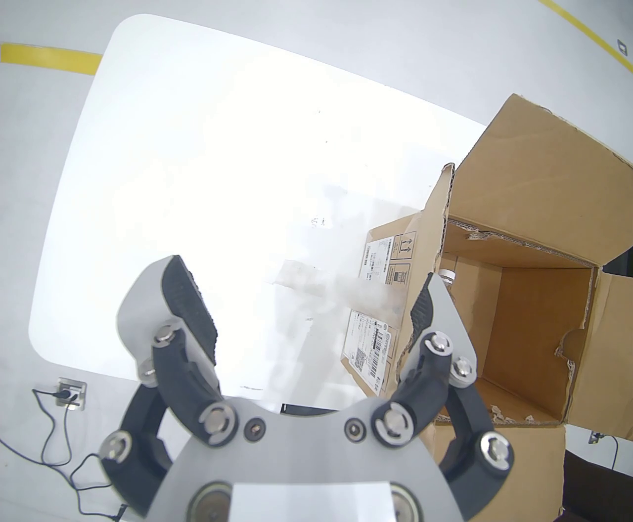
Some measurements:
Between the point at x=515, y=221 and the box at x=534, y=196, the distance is 1.3 inches.
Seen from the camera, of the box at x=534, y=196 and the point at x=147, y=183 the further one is the point at x=147, y=183.
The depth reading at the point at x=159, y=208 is 14.3 inches.
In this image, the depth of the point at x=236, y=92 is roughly 15.0 inches.
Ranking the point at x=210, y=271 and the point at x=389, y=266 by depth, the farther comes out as the point at x=210, y=271.
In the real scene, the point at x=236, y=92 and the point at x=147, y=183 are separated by 8.2 inches, point to point.
